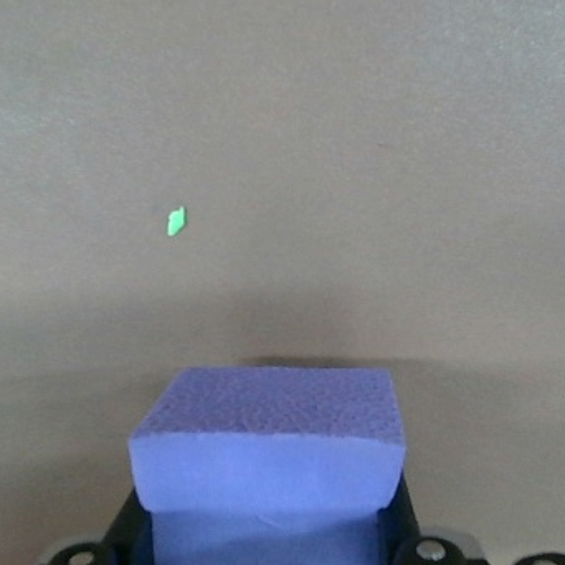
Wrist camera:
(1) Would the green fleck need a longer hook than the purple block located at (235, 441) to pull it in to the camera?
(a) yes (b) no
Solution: (a) yes
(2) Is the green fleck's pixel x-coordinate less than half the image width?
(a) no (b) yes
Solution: (b) yes
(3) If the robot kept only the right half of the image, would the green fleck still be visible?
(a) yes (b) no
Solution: (b) no
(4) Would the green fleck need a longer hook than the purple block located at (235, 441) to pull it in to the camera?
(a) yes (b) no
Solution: (a) yes
